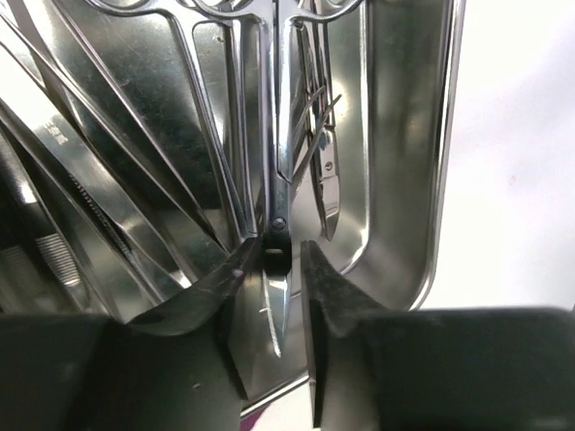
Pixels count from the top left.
Is my end effector aligned on the scissors at (273, 111) inside 2.1 cm?
=> no
Looking at the image, is the tray at (409, 160) situated on the gripper's left or right?
=> Going by the photo, right.
How far must the end effector move forward until its tips are level with the scissors at (273, 111)? Roughly is fine.
=> Estimated 3 cm.
remaining gripper advance to the tray at (409, 160)? Roughly is fine.
=> About 4 cm.
